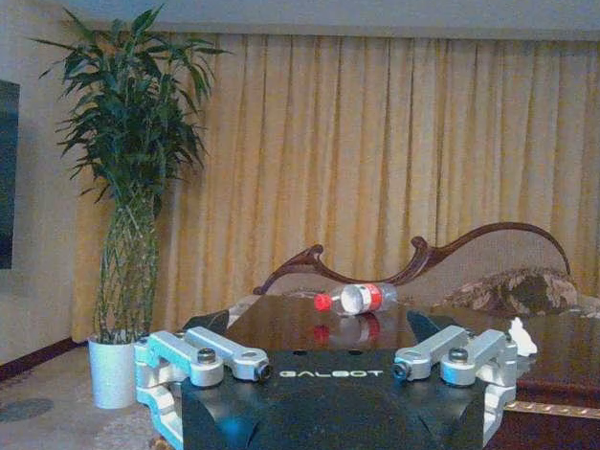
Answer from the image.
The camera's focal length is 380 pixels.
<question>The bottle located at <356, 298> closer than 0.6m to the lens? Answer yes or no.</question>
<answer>no</answer>
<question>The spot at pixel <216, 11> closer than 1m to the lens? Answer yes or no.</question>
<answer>no</answer>
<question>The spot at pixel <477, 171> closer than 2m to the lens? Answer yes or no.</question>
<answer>no</answer>
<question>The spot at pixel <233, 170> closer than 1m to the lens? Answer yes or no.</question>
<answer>no</answer>
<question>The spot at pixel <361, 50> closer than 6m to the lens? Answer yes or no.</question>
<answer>yes</answer>
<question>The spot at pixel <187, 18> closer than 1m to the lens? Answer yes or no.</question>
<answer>no</answer>
